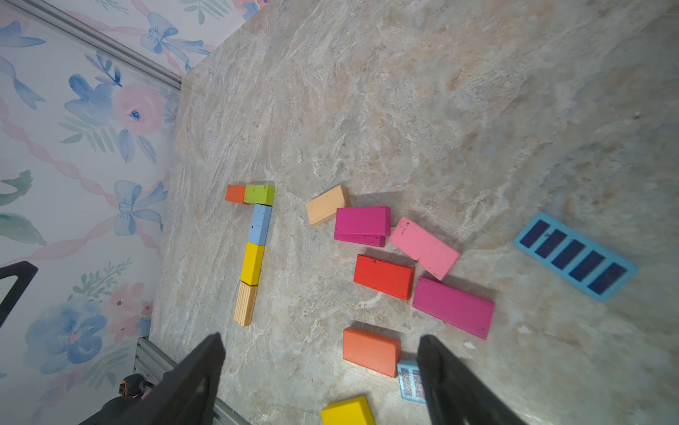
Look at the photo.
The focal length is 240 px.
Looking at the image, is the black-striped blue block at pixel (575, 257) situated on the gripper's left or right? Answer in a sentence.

Relative to my fingers, the black-striped blue block at pixel (575, 257) is on my right.

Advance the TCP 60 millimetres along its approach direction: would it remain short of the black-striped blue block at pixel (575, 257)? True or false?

True

